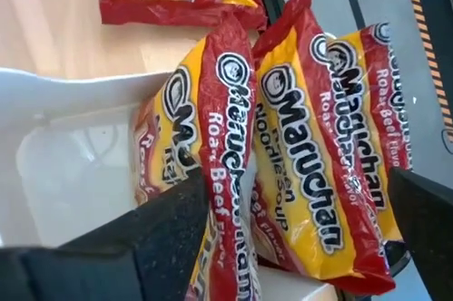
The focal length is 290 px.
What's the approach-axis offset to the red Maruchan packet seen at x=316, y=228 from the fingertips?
around 0.7 in
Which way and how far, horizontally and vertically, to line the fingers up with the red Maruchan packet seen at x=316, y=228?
right 0.5 in; down 1.3 in
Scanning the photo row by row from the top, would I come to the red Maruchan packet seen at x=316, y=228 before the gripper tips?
no
